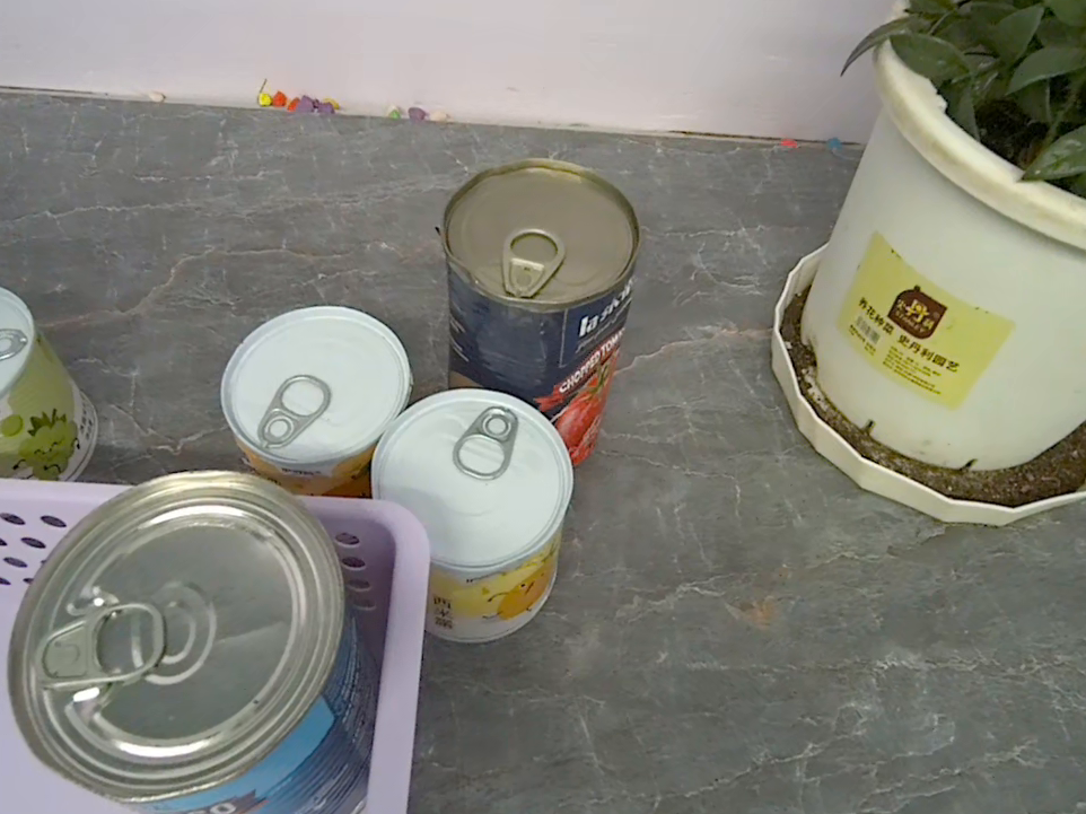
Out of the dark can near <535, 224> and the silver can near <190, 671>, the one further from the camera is the dark can.
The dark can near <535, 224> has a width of 7 centimetres.
